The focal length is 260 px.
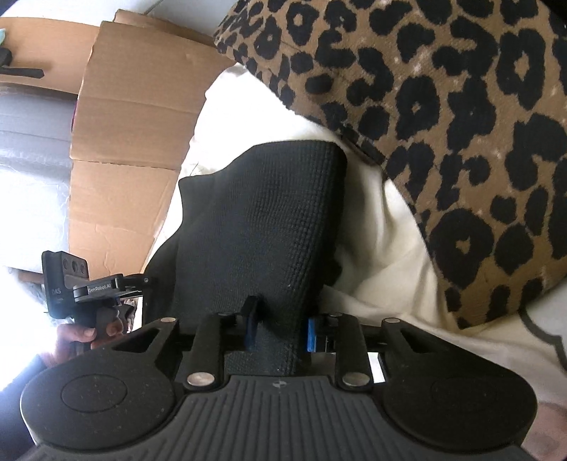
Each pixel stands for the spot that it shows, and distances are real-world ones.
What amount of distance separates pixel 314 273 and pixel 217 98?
0.260m

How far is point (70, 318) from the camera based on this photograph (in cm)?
20.6

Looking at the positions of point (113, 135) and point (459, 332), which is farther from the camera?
point (113, 135)

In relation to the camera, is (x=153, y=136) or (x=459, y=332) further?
(x=153, y=136)

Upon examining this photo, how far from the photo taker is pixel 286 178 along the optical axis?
130 mm

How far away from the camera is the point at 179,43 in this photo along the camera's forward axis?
23.5 centimetres

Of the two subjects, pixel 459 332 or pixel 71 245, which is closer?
pixel 459 332

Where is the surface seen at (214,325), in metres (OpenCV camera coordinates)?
(-0.023, 0.030, 0.085)

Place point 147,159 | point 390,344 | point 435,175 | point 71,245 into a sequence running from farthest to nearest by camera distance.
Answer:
point 71,245
point 147,159
point 435,175
point 390,344

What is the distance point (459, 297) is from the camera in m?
0.081

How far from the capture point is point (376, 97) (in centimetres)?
9.5

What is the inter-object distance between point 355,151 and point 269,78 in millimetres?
62

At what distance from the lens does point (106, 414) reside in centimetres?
3.6

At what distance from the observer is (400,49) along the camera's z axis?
7.6 centimetres

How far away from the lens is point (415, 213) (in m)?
0.105

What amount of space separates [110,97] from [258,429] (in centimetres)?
37.3

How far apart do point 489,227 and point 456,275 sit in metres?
0.023

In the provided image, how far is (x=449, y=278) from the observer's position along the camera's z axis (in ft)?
0.283

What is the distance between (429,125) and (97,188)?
0.460 metres

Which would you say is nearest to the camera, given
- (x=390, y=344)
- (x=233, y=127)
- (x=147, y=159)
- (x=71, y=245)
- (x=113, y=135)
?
(x=390, y=344)

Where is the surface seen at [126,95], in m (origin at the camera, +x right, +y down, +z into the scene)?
(-0.202, -0.188, 0.259)

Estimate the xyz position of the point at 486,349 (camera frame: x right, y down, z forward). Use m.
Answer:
(0.077, 0.041, 0.068)

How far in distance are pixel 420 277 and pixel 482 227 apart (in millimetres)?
36
